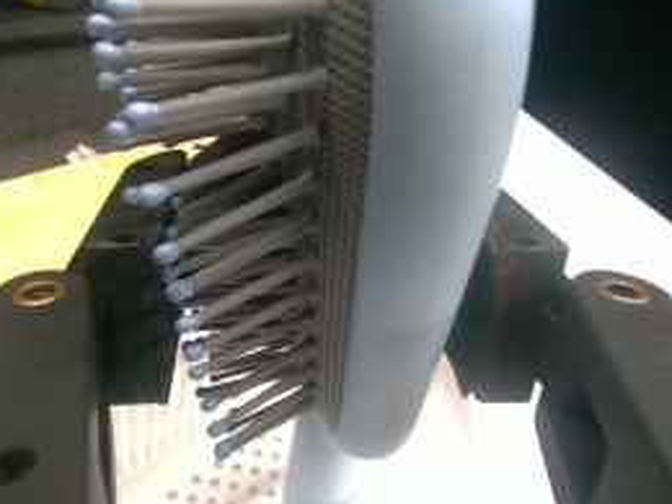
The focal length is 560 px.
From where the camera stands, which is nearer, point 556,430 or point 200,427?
point 556,430

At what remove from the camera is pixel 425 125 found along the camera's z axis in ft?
0.201

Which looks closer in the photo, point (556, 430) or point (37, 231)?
point (556, 430)

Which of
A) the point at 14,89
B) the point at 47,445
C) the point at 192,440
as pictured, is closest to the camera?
the point at 47,445

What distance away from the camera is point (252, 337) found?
8.9cm

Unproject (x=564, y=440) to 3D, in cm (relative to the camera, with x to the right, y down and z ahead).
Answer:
(3.1, 2.6, 8.1)

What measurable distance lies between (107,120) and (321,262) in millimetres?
1449

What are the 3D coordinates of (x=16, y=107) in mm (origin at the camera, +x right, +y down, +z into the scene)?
(-798, -362, 1309)

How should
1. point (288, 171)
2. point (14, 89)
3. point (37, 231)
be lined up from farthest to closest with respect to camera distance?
point (14, 89) > point (37, 231) > point (288, 171)

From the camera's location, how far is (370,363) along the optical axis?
8.5cm

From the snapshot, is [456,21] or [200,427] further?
[200,427]

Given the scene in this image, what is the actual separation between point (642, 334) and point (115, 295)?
0.228 feet

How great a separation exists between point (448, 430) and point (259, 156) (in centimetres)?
25.0

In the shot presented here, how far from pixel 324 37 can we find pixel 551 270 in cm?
4.9

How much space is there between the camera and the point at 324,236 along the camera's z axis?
0.258 feet

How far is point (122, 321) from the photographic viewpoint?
0.080 metres

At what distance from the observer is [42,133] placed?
4.173ft

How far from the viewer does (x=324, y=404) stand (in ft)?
0.316

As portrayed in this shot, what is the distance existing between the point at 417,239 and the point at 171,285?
0.035m

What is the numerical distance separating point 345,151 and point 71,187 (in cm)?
33.4

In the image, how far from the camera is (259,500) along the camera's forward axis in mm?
239

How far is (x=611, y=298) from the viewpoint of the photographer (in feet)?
0.263

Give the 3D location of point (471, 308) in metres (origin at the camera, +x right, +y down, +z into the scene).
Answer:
(0.022, 0.009, 0.095)
